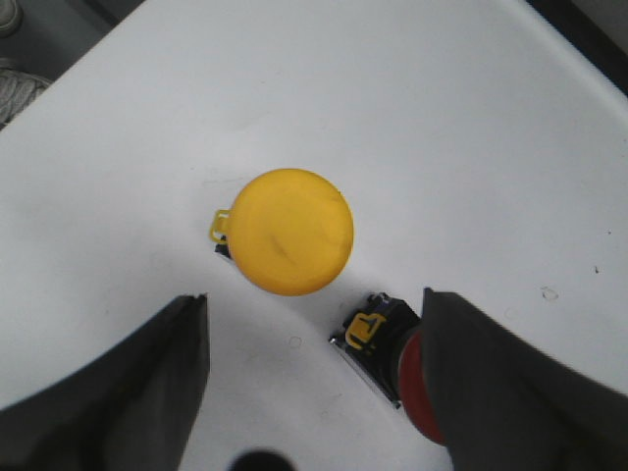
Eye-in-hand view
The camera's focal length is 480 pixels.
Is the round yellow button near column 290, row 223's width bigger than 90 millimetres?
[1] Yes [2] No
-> [2]
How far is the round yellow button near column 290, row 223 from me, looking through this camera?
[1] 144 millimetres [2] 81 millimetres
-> [1]
